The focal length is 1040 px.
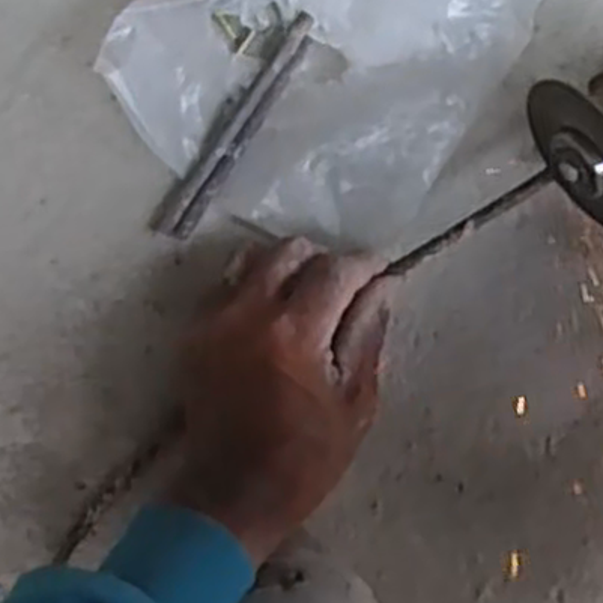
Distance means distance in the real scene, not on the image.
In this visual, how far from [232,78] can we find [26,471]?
0.675ft

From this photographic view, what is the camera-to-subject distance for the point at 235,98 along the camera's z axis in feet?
1.57

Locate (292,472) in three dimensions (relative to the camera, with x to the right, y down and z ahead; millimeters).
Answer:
(-5, 67, 425)

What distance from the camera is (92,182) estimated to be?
473 mm

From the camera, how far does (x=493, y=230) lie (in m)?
0.50

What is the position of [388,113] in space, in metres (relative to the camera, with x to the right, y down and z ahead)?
(0.039, -0.085, 0.470)

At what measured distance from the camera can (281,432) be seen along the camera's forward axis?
1.388 ft

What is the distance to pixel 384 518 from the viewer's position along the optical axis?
506 millimetres

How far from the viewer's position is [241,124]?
47.5 centimetres

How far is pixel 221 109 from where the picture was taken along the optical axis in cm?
47.8

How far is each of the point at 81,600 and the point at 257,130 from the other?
0.22 meters

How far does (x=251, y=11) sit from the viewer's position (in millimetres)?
460

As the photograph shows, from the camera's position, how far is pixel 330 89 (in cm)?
48.0

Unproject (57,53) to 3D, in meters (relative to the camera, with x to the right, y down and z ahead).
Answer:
(-0.113, -0.115, 0.466)
